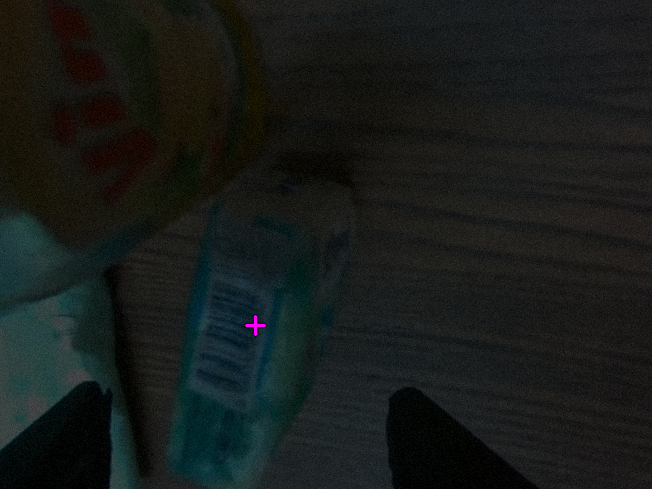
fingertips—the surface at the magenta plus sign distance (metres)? 0.024 m
